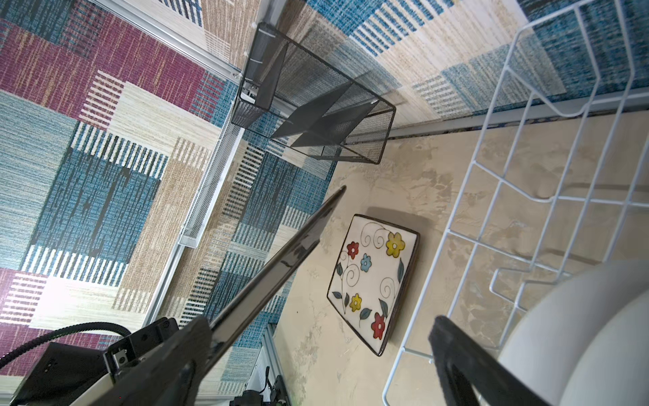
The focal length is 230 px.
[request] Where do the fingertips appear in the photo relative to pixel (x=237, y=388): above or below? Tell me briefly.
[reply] The fingertips appear above pixel (x=237, y=388) in the photo.
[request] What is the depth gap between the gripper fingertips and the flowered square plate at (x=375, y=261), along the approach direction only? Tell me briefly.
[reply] The flowered square plate at (x=375, y=261) is 0.31 m ahead.
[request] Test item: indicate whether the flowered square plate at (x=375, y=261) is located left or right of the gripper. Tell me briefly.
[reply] The answer is right.
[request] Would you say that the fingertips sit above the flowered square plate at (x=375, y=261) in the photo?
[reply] No.
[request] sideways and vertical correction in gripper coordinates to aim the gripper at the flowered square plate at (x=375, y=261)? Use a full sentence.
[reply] The gripper should go 0.11 m to the right and 0.23 m down.
